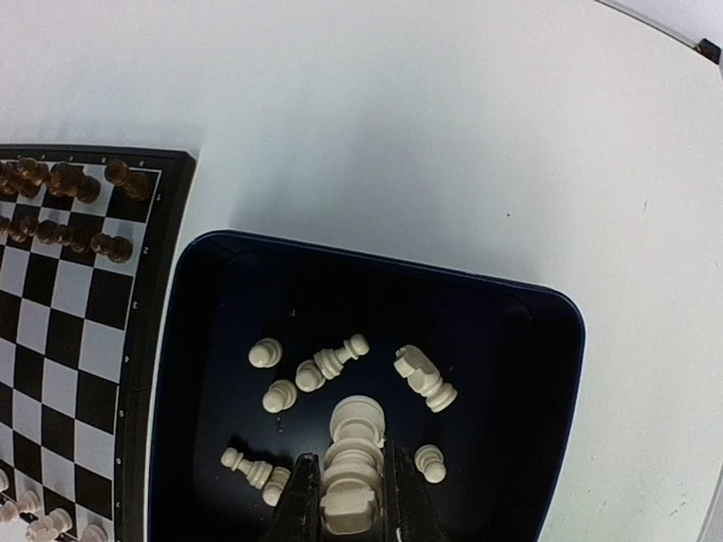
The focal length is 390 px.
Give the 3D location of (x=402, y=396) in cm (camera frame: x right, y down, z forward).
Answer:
(2.7, 6.8, 20.3)

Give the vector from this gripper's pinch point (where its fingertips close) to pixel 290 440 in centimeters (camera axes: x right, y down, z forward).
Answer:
(-3.4, 4.2, 10.7)

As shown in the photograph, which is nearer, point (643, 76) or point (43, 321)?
point (43, 321)

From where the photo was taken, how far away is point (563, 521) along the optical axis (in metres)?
0.191

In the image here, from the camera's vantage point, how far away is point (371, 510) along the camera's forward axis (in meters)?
0.078

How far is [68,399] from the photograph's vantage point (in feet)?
0.620

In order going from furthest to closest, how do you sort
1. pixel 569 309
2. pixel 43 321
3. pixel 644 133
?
pixel 644 133 > pixel 43 321 > pixel 569 309

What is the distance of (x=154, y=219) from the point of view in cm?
20.4

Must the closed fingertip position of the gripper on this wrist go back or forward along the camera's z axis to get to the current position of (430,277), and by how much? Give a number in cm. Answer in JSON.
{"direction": "forward", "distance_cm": 7.5}

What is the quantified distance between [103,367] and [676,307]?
37.8cm

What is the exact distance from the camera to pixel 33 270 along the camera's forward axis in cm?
19.9

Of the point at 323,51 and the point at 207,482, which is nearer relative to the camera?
the point at 207,482

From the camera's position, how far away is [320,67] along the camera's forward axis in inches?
9.11

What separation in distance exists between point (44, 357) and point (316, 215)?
0.658 feet

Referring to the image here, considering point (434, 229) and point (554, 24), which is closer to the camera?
point (434, 229)

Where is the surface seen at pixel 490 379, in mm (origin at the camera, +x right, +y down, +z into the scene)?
(77, 61, 203)

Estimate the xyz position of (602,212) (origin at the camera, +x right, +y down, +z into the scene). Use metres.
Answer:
(0.164, -0.039, 0.218)

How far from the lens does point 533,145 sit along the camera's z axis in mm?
224

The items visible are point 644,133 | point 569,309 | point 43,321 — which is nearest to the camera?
point 569,309

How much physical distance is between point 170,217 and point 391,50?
179mm

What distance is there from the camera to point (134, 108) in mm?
230

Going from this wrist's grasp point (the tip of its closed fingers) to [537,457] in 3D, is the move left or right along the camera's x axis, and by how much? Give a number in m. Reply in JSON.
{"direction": "right", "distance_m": 0.093}

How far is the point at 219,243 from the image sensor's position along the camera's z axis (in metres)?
0.174

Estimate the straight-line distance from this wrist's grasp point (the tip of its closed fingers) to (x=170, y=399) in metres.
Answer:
0.109

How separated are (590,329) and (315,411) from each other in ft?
0.564

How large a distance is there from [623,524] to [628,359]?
4.89 inches
